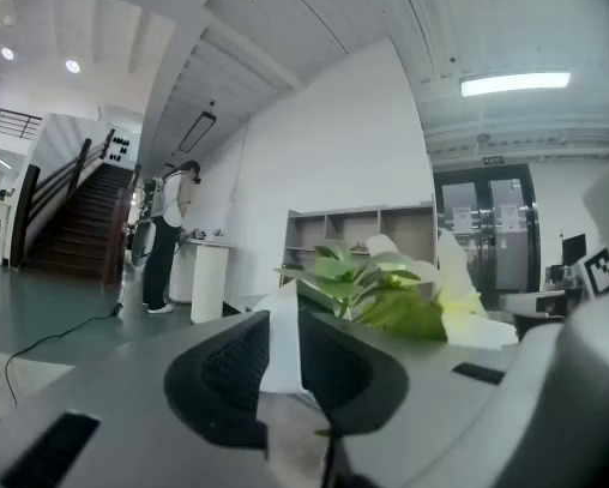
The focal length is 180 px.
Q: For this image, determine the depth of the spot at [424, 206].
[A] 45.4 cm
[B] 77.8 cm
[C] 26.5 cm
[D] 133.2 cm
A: B
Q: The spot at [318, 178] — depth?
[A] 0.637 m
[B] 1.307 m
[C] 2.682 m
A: B
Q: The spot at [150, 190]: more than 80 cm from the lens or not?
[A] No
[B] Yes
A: B
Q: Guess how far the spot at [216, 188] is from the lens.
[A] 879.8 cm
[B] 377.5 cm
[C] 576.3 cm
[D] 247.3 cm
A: D
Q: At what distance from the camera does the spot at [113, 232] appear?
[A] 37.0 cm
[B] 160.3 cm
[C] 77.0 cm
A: B
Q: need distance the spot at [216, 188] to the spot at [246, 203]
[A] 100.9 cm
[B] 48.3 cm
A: A
